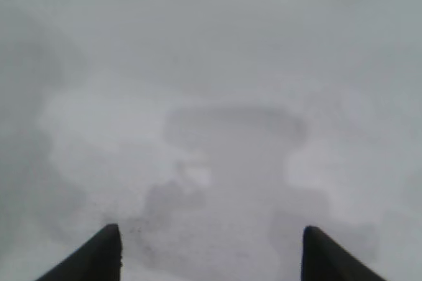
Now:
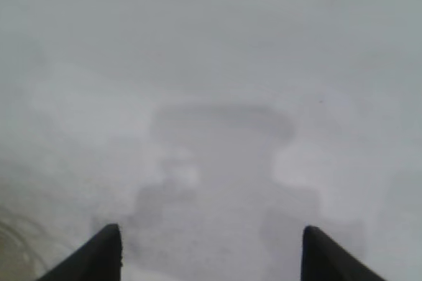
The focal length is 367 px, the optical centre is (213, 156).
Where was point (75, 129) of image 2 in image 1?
[88, 134]
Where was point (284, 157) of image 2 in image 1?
[294, 160]
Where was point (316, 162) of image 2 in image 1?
[326, 165]
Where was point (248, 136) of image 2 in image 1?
[258, 139]
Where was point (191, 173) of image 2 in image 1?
[202, 176]
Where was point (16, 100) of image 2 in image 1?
[32, 107]
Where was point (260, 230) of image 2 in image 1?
[271, 232]
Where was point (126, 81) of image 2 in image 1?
[138, 87]
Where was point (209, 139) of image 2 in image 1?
[219, 142]
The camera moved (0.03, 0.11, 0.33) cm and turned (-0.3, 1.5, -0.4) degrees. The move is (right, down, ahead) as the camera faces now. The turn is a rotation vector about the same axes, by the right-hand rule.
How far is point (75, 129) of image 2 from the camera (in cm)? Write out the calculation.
In image 1: (88, 134)
Lens distortion: small
Without the rotation = (88, 134) rotated by (0.3, -1.5, 0.4) degrees = (77, 131)
Parallax in x = 77 - 75 = 2 px, too small to triangulate
Depth by eye ≈ 23.0 cm
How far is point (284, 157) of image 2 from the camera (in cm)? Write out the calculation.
In image 1: (294, 160)
Lens distortion: small
Without the rotation = (294, 160) rotated by (0.3, -1.5, 0.4) degrees = (284, 159)
Parallax in y = 159 - 157 = 2 px, too small to triangulate
Depth by eye ≈ 21.8 cm
